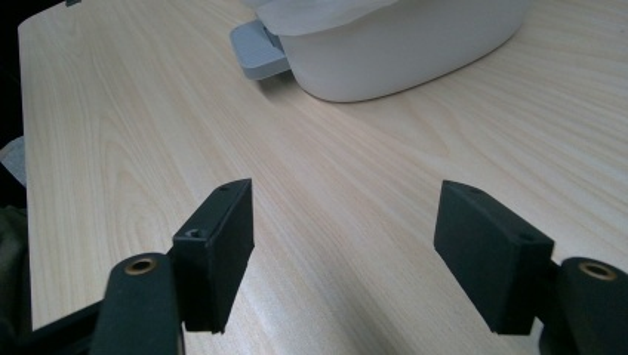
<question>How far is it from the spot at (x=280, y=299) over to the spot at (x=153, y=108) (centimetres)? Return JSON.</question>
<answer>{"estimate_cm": 20.2}</answer>
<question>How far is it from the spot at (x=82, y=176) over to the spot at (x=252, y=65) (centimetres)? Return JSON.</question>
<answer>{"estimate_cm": 15.1}</answer>
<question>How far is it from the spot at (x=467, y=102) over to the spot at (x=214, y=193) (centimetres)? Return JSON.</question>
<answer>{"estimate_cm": 17.2}</answer>
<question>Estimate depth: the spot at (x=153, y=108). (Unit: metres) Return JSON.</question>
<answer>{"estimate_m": 0.268}</answer>
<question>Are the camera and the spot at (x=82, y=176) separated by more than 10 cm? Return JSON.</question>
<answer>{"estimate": true}</answer>
